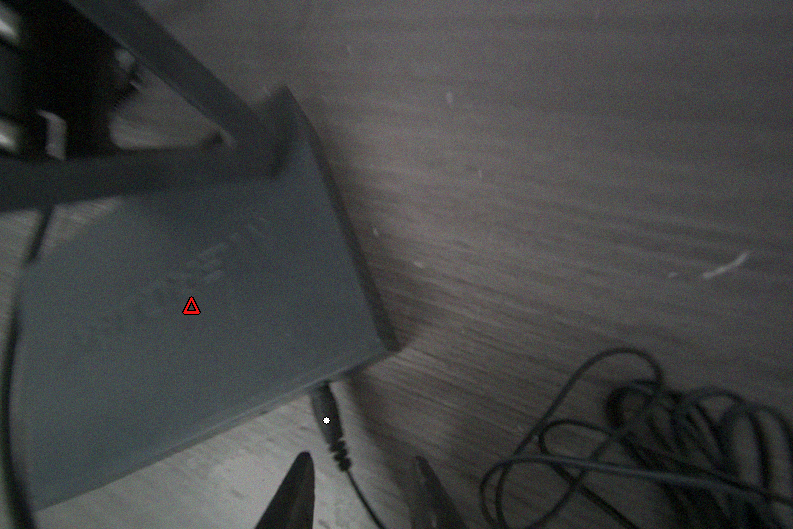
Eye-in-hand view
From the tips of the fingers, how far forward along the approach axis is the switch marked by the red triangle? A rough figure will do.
0.05 m

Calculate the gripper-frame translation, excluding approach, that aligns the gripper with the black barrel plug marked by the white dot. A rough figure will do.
left by 0.01 m, up by 0.00 m

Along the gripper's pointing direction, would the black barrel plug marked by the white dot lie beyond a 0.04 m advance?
no

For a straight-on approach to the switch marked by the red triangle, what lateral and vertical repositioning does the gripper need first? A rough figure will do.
left by 0.06 m, up by 0.03 m

